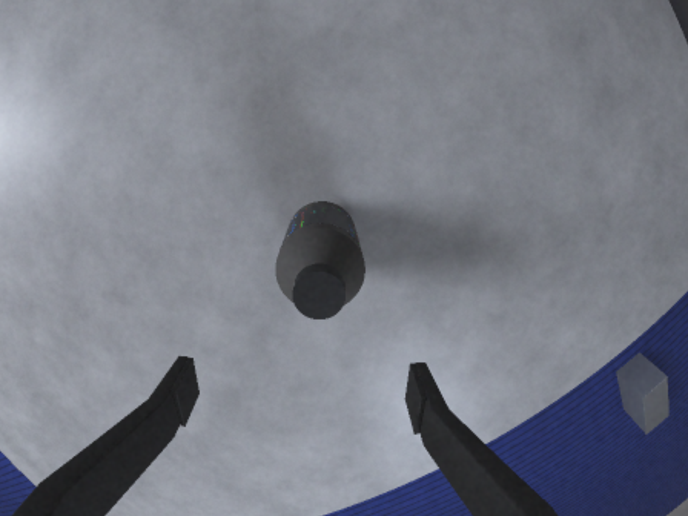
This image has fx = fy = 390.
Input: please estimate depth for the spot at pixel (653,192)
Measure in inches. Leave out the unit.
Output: 13.3
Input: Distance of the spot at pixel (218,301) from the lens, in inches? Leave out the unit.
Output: 13.9
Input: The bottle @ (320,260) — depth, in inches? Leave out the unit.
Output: 9.0
